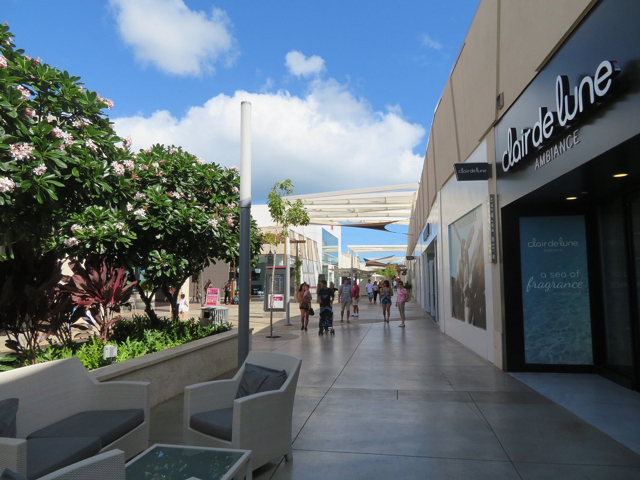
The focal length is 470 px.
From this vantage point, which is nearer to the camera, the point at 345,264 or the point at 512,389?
the point at 512,389

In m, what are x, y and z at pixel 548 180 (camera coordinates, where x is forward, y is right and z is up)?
(5.99, 2.94, 0.76)

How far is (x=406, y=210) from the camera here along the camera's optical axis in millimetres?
34906

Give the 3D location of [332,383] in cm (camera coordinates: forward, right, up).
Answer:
(725, 19, -223)

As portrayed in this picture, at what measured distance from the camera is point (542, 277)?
767 centimetres

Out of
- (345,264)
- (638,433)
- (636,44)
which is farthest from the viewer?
(345,264)

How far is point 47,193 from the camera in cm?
417

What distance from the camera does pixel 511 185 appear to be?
746cm

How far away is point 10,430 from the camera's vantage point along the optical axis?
3369mm

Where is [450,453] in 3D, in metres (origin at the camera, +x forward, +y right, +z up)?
(4.28, 1.20, -1.96)

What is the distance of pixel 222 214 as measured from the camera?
27.5 feet

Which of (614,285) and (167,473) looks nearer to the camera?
(167,473)

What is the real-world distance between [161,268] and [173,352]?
1958 mm

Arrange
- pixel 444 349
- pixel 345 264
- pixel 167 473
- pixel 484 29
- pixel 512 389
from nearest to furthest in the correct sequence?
pixel 167 473, pixel 512 389, pixel 484 29, pixel 444 349, pixel 345 264

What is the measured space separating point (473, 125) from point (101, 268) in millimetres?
7691

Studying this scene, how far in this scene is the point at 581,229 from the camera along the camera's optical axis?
7.67m

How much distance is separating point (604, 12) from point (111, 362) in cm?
665

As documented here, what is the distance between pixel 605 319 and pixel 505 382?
1909 mm

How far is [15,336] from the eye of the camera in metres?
5.67

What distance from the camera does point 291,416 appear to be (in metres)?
4.20

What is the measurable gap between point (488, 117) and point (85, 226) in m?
7.12

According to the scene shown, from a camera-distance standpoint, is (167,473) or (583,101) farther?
(583,101)

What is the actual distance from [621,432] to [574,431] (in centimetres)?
44
